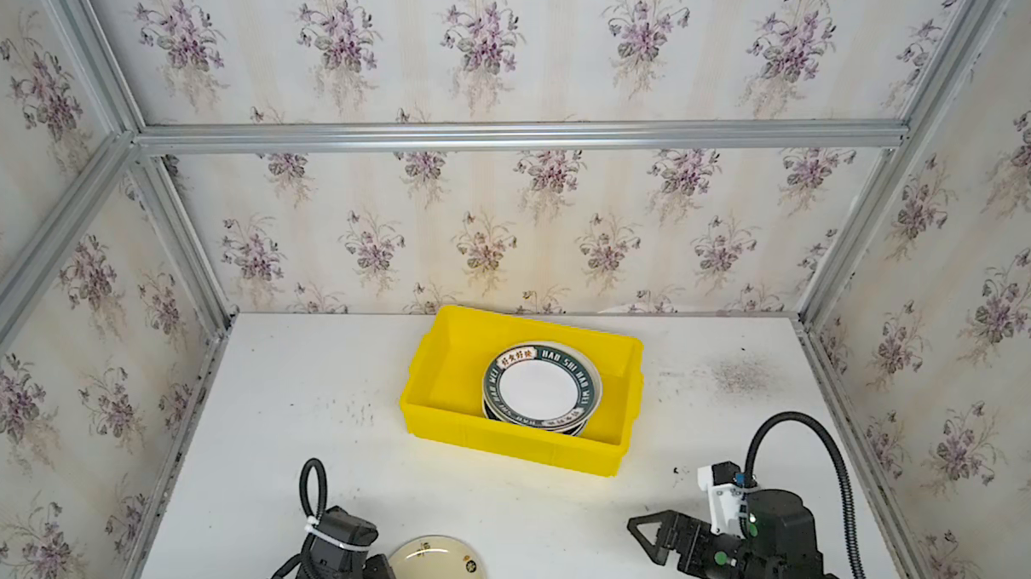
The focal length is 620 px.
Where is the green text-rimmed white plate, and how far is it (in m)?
(556, 387), 1.051 m
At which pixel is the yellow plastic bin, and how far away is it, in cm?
(441, 399), 111.9 cm
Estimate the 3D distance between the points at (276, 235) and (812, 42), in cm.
93.6
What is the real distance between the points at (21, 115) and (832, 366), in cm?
136.8
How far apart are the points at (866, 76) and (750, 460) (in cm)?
64.7
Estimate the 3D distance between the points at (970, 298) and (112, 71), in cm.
126.6
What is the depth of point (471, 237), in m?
1.18
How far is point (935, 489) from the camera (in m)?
0.96
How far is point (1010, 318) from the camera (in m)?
0.84
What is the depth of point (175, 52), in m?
0.93
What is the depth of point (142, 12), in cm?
89.1
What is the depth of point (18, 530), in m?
0.75
